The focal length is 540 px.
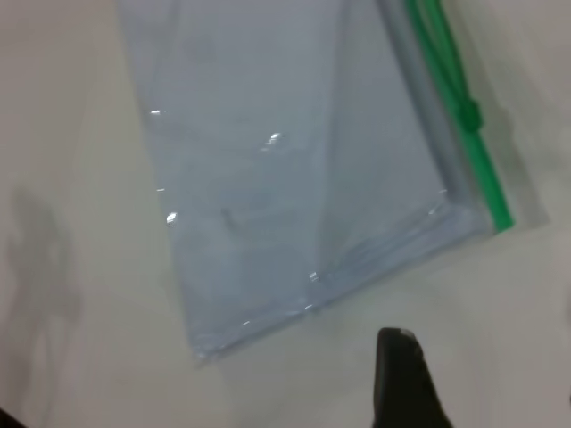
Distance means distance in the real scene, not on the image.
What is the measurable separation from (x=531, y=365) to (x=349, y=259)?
9.6 cm

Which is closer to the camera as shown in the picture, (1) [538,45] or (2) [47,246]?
(1) [538,45]

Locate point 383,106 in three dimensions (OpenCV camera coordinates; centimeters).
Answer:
(5.1, -5.5, 26.9)

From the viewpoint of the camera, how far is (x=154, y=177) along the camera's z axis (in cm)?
39.1

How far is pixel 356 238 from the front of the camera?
27.7 cm

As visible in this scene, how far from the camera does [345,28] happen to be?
0.283m

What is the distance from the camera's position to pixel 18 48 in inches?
20.62

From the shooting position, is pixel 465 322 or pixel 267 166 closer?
pixel 465 322

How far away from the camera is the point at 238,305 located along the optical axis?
1.104 feet

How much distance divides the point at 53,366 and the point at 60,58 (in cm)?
27.0

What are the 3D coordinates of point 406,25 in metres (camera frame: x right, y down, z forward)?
(0.060, -0.092, 0.261)

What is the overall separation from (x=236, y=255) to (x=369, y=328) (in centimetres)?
10.1

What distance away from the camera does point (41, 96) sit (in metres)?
0.496

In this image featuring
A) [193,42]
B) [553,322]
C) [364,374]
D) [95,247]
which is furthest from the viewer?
[95,247]

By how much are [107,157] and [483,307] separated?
0.309 metres

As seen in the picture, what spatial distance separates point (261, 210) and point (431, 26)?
5.34 inches

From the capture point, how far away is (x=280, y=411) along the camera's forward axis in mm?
315

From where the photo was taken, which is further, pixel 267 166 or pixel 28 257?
pixel 28 257

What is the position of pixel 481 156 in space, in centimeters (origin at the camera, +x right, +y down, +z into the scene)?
(8.5, -2.6, 23.1)

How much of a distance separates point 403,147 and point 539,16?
0.077 metres

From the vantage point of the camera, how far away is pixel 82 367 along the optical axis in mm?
455

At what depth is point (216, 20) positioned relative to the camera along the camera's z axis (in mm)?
348

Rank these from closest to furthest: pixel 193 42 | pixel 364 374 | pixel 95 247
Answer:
1. pixel 364 374
2. pixel 193 42
3. pixel 95 247
